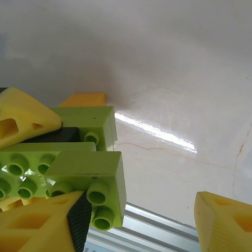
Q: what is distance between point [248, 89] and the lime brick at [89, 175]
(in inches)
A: 6.5 inches
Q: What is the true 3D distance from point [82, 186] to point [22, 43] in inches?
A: 6.5 inches
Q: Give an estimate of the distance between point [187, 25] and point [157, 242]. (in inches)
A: 10.4 inches
